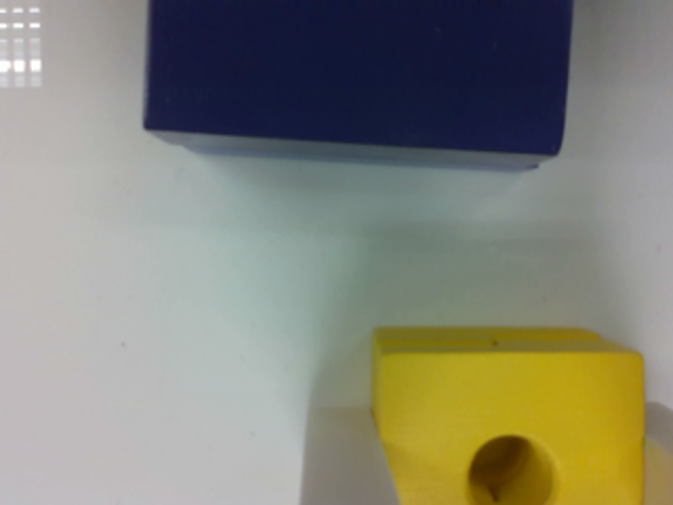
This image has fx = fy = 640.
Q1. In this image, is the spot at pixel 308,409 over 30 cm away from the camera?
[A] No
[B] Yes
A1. [A] No

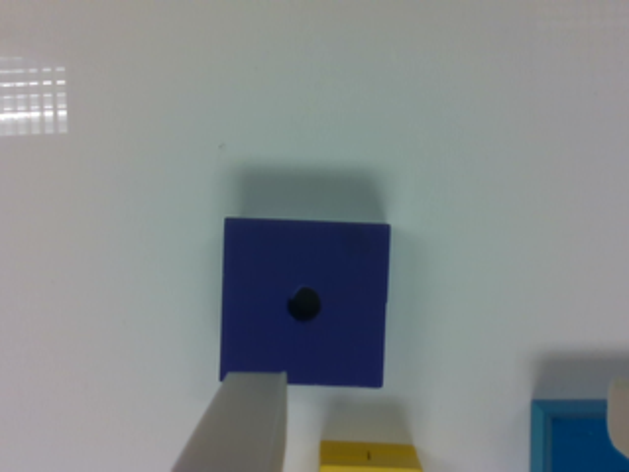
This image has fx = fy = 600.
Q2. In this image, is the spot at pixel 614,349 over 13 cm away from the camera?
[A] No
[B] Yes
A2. [B] Yes

